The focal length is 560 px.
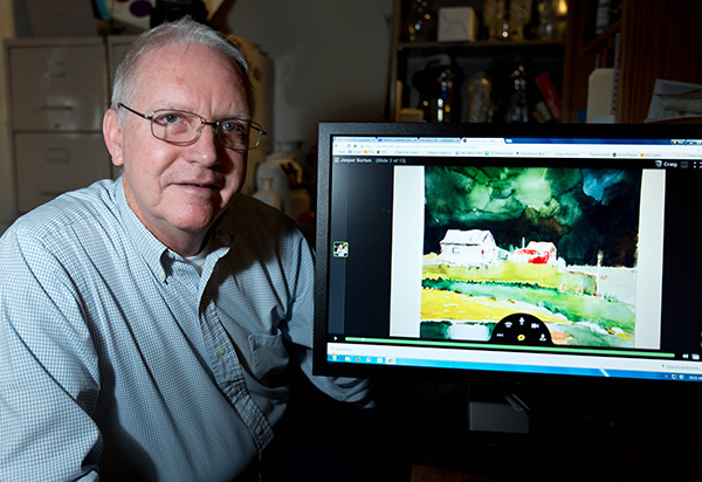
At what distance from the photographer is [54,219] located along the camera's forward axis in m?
0.80

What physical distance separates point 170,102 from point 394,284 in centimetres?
42

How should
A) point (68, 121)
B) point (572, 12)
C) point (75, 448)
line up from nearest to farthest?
point (75, 448) < point (572, 12) < point (68, 121)

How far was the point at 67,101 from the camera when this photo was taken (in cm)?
239

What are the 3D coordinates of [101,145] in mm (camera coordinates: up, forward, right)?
(410, 2412, -1074)

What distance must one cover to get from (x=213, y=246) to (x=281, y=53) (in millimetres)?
2097

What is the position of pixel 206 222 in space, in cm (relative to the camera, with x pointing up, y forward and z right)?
(3, 85, -22)

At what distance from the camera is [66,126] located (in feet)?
7.91

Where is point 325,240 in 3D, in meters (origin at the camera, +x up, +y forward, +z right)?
(0.00, 0.78, -0.03)

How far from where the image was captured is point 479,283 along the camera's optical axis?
30.1 inches

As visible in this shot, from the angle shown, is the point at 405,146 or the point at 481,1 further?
the point at 481,1

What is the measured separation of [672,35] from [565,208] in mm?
679

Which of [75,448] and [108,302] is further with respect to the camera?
[108,302]

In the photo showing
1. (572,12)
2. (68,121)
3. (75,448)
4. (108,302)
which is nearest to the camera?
(75,448)

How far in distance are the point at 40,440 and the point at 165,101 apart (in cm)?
47

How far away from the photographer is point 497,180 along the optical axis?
2.48ft

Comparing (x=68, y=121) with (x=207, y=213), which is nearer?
(x=207, y=213)

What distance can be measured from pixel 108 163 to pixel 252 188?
24.3 inches

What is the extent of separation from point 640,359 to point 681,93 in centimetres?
70

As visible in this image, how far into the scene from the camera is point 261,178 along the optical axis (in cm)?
248

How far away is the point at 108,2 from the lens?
247cm

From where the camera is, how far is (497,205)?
75 cm

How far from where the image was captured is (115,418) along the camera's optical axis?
77 cm
